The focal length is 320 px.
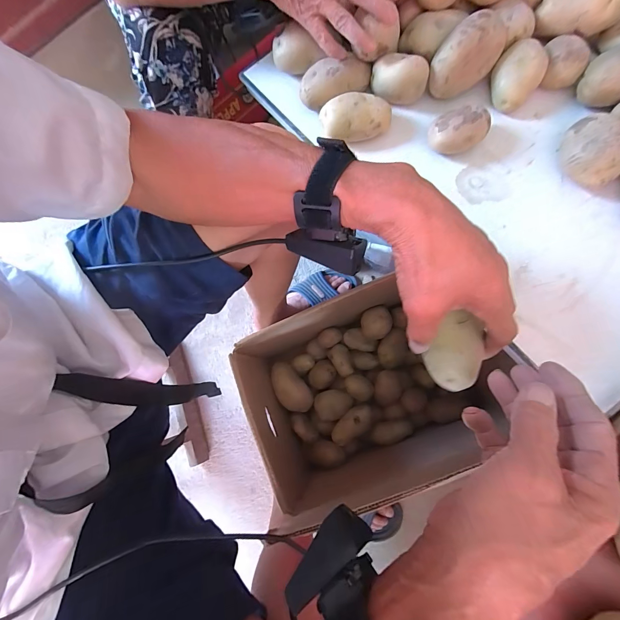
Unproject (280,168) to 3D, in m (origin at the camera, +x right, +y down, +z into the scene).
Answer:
(-0.022, -0.105, 0.235)

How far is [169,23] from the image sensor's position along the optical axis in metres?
0.404

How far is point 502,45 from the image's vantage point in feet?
1.116

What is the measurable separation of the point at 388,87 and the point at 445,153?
10.1cm

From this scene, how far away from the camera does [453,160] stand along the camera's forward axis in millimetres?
368

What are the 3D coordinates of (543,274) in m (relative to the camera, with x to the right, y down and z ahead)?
(0.242, -0.037, 0.330)

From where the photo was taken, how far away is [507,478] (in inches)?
6.81

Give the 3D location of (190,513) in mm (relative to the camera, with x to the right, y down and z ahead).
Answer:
(-152, 259, 403)

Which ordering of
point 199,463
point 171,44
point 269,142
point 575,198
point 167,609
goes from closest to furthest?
1. point 269,142
2. point 167,609
3. point 575,198
4. point 171,44
5. point 199,463

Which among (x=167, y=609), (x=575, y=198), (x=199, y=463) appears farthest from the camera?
(x=199, y=463)

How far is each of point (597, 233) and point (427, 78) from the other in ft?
0.806

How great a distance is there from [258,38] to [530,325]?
2.545 ft

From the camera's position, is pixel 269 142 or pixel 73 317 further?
pixel 73 317

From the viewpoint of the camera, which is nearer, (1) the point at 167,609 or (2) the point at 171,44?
(1) the point at 167,609

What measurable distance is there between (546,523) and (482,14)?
455 mm

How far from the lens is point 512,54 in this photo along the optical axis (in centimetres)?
34.5

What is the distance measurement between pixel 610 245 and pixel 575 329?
9.8cm

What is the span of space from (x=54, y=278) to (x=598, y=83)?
60.1cm

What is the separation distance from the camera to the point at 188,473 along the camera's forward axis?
73.1 centimetres

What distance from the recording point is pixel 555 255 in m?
0.331

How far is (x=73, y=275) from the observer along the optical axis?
34.2 cm

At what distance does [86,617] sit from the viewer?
28.8cm

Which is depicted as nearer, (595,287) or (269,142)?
(269,142)
